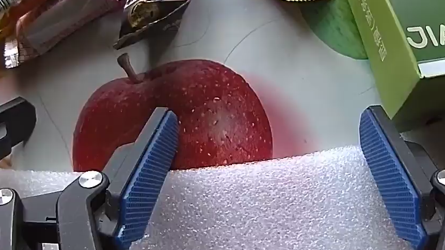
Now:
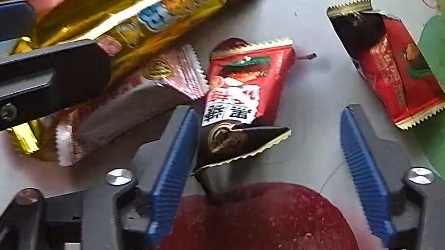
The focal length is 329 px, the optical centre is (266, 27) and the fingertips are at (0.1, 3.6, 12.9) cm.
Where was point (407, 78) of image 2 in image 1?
out of view
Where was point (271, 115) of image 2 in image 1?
out of view
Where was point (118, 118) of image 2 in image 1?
[58, 23]
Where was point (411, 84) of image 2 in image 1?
out of view
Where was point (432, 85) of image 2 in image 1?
out of view
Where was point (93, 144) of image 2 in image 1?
[36, 50]
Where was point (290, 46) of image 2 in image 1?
out of view
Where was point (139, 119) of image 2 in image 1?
[76, 24]
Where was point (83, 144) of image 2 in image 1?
[27, 48]
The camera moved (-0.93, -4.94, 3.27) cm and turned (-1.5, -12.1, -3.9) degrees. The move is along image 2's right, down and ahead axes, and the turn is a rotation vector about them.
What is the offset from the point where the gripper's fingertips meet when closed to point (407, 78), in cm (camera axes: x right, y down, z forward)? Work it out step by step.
In image 1: out of view, so can't triangulate
Depth by eye ≈ 11.7 cm
Right of the camera ≈ 5.4 cm
Down from the camera ≈ 2.0 cm
Offset = (right, down, depth) − fingertips = (5.4, 2.0, 11.7) − (0.1, 3.6, 12.9) = (5.3, -1.6, -1.2) cm
Between the fingers? no
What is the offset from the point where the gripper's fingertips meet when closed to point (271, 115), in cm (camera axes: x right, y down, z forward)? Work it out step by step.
In image 1: out of view, so can't triangulate
Depth by eye ≈ 11.5 cm
Right of the camera = (x − centre x) × depth ÷ focal length = (271 − 266) × 11.5 ÷ 329 = 0.2 cm
Down from the camera = (y − centre y) × depth ÷ focal length = (115 − 27) × 11.5 ÷ 329 = 3.1 cm
Offset = (right, down, depth) − fingertips = (0.2, 3.1, 11.5) − (0.1, 3.6, 12.9) = (0.1, -0.5, -1.4) cm
Between the fingers? yes
